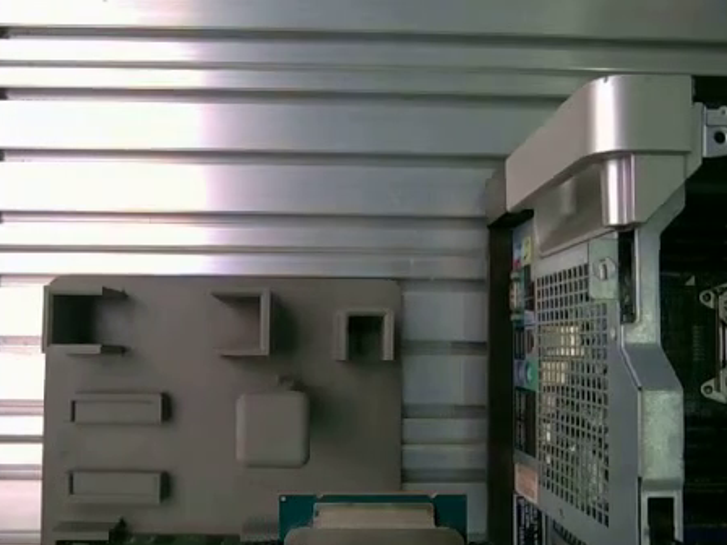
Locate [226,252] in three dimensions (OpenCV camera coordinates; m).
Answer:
(-0.087, -0.013, 0.405)

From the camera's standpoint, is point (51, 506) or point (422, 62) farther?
point (422, 62)

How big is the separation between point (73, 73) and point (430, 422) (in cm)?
31.8

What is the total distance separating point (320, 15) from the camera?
1.397ft

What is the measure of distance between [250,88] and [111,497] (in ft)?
0.876

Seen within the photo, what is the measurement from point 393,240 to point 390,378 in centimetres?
8.7

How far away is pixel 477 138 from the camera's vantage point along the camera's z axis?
1.390 ft

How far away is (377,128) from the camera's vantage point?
42.0cm

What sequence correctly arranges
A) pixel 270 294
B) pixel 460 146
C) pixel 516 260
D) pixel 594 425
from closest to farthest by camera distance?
1. pixel 594 425
2. pixel 270 294
3. pixel 516 260
4. pixel 460 146

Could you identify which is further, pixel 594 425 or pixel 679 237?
pixel 679 237

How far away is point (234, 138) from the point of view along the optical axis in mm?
413

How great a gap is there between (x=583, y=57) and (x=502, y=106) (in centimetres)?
6.3

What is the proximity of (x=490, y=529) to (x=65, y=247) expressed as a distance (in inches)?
12.52

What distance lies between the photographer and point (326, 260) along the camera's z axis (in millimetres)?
408

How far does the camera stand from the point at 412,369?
40.4 centimetres

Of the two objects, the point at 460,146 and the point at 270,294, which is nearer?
the point at 270,294

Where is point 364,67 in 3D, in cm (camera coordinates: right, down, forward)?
(0.0, -13.2, 42.4)

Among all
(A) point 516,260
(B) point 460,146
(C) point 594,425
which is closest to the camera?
(C) point 594,425

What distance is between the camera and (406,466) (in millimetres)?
396

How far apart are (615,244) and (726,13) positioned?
281 millimetres

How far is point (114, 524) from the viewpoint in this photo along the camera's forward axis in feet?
1.200

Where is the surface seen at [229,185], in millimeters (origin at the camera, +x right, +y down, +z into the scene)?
(-85, -55, 410)

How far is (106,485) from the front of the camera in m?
0.367
